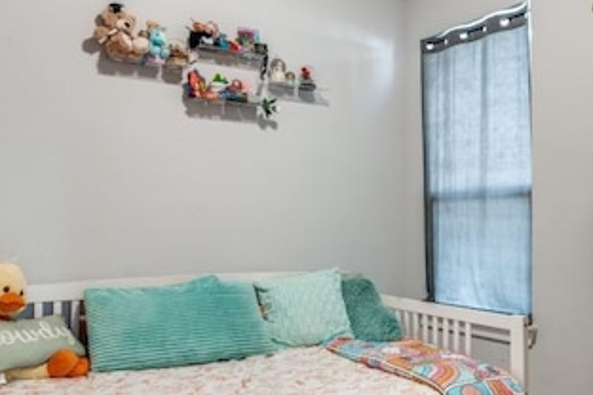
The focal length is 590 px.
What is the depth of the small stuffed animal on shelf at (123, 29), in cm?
255.7
